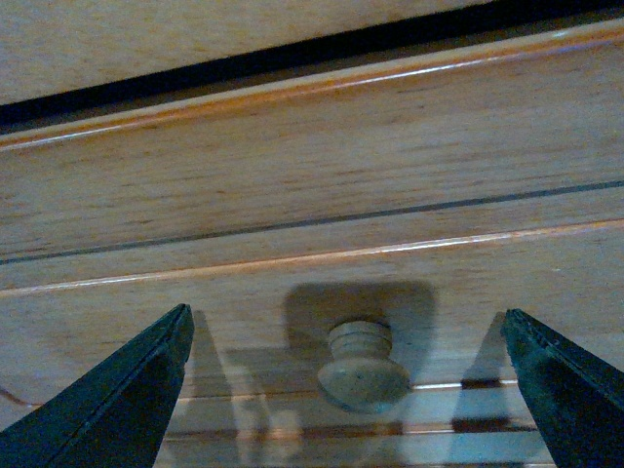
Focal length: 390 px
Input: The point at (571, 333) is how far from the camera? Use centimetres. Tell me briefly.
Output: The depth of the point at (571, 333) is 10.8 centimetres.
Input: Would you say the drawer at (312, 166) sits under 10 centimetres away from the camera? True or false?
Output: true
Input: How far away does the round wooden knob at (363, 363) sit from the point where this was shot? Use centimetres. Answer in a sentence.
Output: The camera sees the round wooden knob at (363, 363) at a depth of 10.0 centimetres.
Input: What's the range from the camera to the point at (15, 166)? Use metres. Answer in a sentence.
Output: From the lens, the point at (15, 166) is about 0.079 metres away.
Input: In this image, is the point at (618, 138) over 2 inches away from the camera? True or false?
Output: true
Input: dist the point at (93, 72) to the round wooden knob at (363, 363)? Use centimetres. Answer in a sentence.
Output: Measured in 3D, the distance from the point at (93, 72) to the round wooden knob at (363, 363) is 8.6 centimetres.
